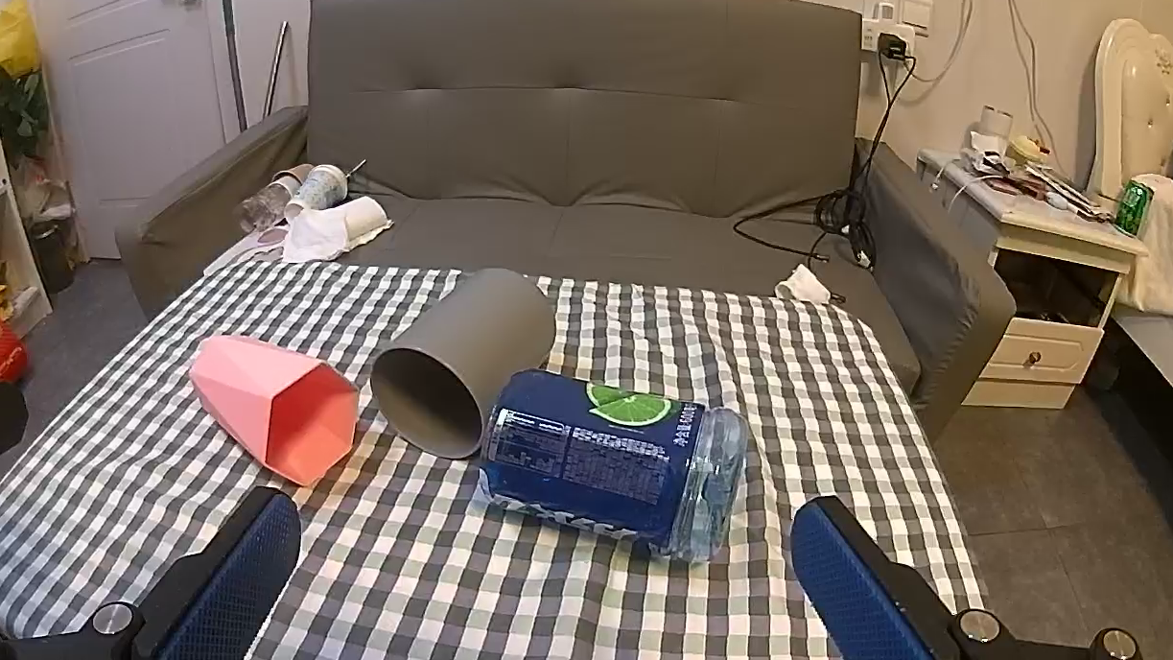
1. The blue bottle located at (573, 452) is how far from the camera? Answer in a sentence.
That's 24.2 centimeters.
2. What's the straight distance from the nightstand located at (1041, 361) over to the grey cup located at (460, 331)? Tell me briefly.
132.1 centimeters or so.
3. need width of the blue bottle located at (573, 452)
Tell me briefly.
6.4 centimeters wide.
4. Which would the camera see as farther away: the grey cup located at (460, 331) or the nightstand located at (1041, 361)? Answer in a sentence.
The nightstand sits farther back.
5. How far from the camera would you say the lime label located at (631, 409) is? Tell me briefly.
Around 25.3 centimeters.
